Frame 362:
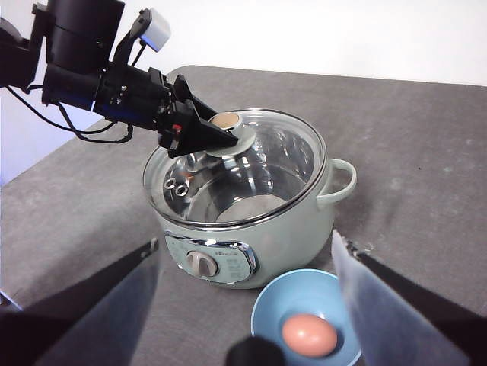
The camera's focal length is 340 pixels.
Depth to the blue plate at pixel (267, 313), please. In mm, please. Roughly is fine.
Around 387 mm.
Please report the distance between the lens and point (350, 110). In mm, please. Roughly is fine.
Around 711 mm.
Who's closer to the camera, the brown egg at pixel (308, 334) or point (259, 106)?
The brown egg at pixel (308, 334).
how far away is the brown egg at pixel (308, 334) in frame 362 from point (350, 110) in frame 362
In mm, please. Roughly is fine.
Around 490 mm.
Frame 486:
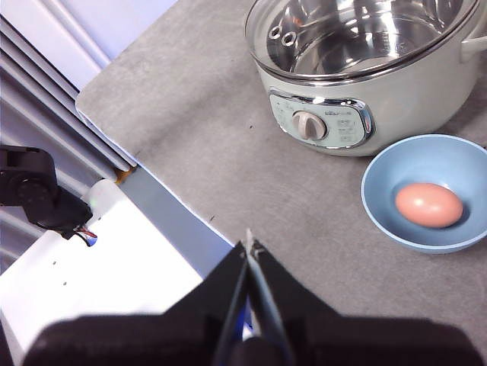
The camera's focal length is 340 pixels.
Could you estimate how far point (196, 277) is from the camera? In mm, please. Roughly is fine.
Around 424 mm.
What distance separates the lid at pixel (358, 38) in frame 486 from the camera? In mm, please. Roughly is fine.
Around 458 mm.
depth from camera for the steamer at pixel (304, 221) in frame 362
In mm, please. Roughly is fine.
Around 389 mm.
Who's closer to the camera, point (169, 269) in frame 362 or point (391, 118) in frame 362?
Point (169, 269) in frame 362.
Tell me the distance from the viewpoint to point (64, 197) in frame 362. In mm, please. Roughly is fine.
Around 681 mm.
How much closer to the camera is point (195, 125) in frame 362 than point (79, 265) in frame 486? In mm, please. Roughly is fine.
134 mm.
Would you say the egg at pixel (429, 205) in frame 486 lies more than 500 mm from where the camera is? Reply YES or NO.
NO.
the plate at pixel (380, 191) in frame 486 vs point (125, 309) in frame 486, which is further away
Point (125, 309) in frame 486.
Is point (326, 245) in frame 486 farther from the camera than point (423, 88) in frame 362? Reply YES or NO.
NO.
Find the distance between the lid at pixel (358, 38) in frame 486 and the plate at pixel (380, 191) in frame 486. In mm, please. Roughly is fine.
Around 224 mm.
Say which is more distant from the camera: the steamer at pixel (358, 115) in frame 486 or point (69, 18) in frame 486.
Point (69, 18) in frame 486.
